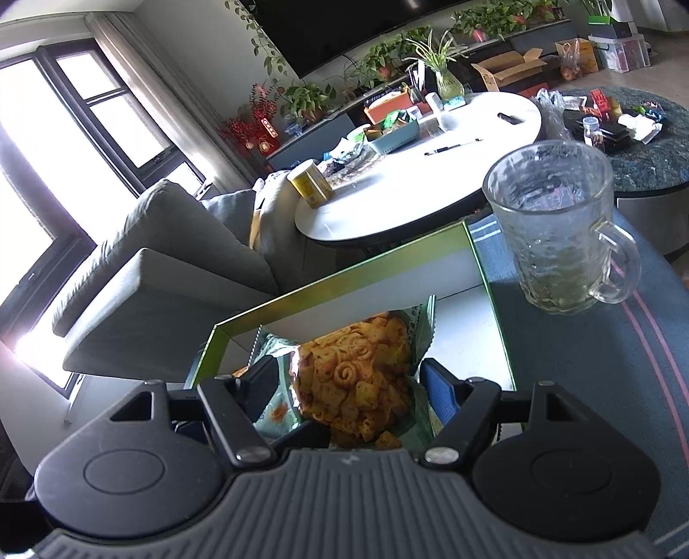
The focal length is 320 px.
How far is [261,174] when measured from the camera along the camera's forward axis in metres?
2.23

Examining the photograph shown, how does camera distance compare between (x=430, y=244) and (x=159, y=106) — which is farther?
(x=159, y=106)

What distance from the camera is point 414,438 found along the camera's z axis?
4.60 inches

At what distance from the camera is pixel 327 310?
0.29 m

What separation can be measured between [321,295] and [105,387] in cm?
114.5

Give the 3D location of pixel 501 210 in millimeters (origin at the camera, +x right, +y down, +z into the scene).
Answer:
(86, -42, 160)

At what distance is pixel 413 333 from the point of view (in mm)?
137

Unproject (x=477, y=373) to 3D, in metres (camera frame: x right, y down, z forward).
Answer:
(0.090, 0.061, 0.204)

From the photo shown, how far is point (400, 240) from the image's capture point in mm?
594

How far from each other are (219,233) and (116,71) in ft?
7.18

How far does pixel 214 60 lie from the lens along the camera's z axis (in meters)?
1.78

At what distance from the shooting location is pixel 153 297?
1.484 feet

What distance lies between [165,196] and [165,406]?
20.89 inches

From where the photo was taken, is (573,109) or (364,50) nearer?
(573,109)

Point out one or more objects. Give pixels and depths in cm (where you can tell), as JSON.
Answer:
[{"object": "grey sofa", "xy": [172, 258], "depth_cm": 49.0}, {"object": "ribbed glass mug", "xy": [556, 228]}]

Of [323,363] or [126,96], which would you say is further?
[126,96]

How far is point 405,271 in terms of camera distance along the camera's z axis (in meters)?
0.26

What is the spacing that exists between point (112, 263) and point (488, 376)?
2.076ft
